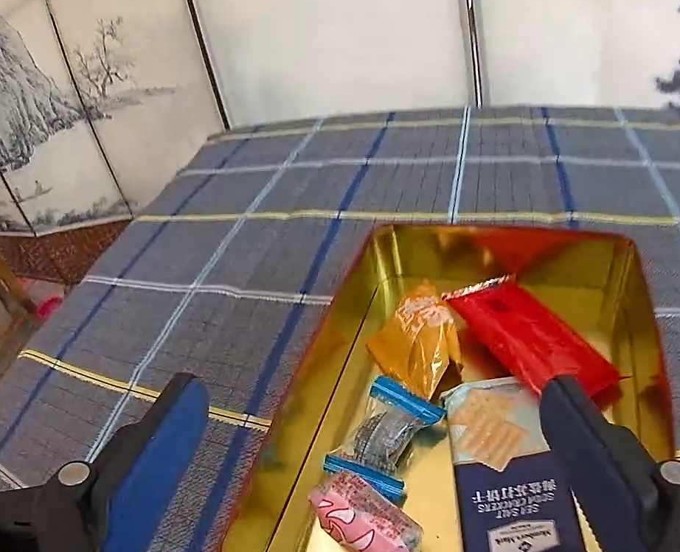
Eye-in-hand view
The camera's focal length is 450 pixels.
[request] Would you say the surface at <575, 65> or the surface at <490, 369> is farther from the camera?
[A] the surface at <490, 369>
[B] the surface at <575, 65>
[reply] B
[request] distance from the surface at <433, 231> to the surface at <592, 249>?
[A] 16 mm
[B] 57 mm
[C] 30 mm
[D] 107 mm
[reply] D
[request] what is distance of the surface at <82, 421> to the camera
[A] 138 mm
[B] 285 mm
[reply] B
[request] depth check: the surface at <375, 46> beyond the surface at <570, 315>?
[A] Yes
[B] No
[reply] A
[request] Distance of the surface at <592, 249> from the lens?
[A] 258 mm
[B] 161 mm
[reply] A
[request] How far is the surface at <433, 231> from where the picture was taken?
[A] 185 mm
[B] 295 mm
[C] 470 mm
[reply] B
